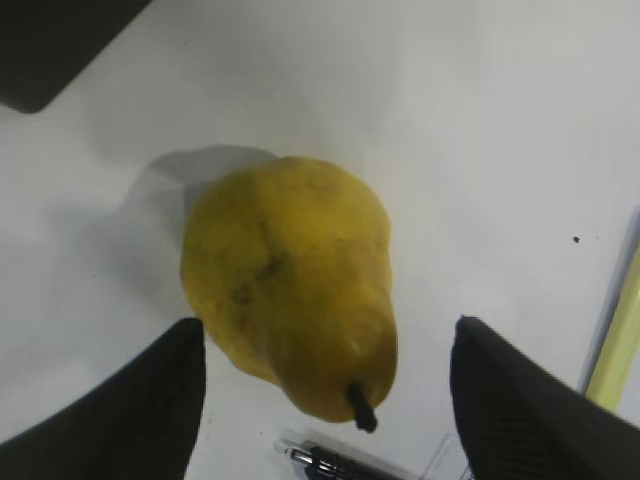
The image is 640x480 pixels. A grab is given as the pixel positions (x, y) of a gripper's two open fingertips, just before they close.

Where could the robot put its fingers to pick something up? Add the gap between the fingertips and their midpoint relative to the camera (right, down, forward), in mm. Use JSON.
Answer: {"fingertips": [[162, 295], [409, 309]], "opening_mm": 65, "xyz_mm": [-6, 20, 125]}

